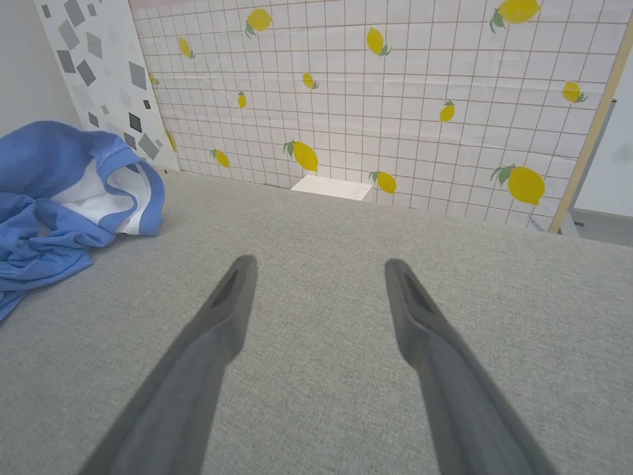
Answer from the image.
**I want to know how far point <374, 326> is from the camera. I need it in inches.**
9.5

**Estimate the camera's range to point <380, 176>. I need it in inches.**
36.2

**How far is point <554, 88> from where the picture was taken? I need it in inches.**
25.5

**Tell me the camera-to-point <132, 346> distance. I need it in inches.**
9.5

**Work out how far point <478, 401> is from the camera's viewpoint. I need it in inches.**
2.5

